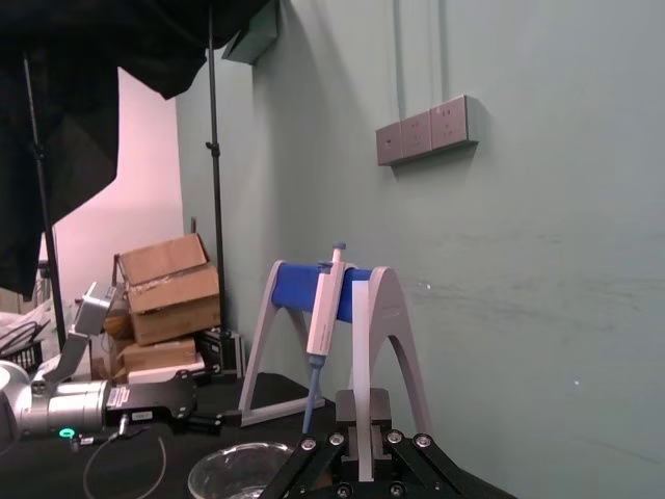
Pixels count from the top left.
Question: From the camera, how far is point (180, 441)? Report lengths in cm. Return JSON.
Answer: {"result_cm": 62.7}

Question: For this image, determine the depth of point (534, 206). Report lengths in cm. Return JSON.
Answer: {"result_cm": 70.1}

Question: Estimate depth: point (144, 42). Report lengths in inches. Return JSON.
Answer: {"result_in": 46.0}

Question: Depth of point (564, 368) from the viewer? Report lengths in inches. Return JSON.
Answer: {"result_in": 26.6}

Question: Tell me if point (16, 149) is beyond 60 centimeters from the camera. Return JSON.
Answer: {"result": true}

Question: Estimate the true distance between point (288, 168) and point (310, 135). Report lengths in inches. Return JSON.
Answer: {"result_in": 6.7}

